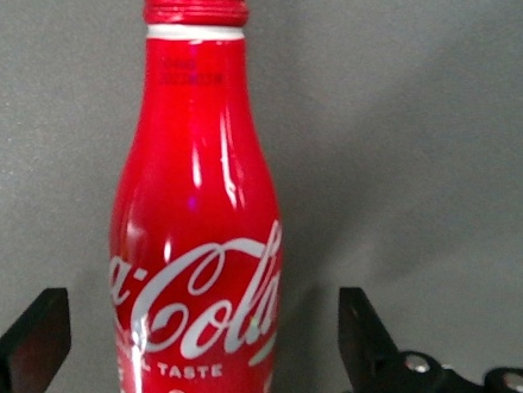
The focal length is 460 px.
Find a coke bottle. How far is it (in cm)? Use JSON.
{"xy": [195, 257], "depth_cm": 11.0}
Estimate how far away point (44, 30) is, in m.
0.153
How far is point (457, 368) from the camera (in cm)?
17.6
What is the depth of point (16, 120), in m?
0.160
